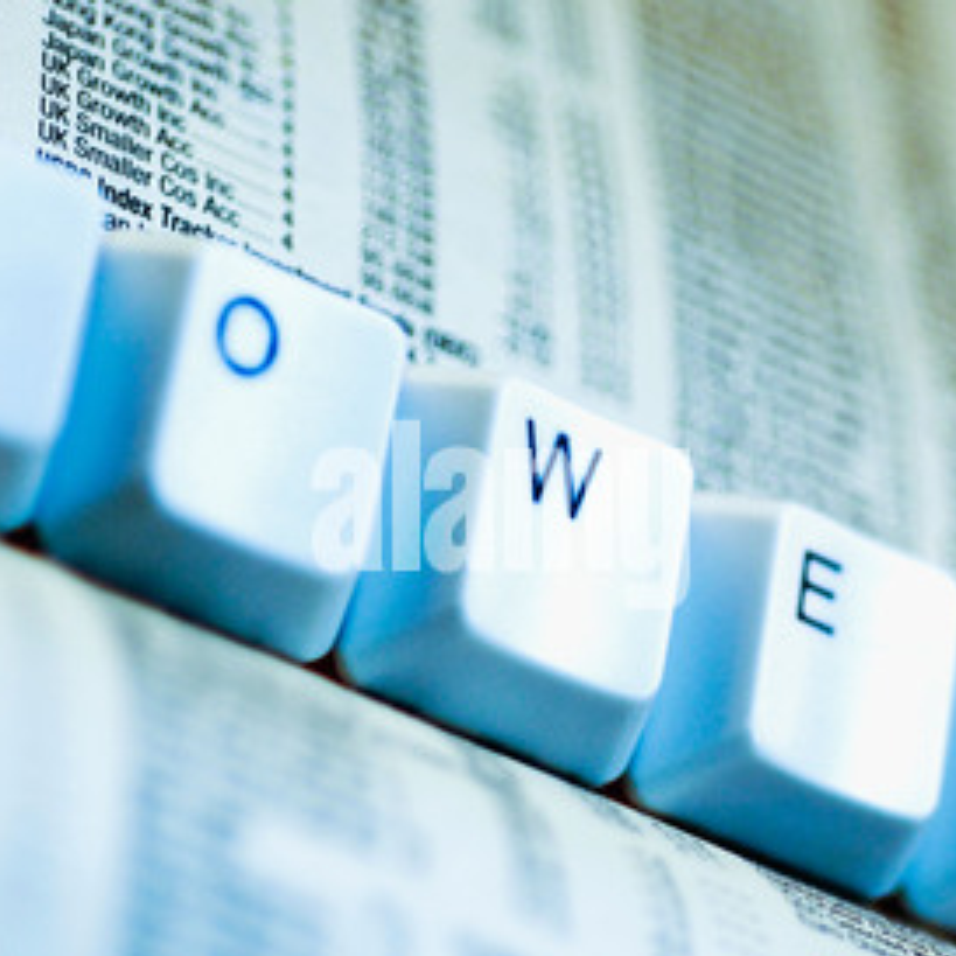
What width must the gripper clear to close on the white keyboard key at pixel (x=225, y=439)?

1.7 cm.

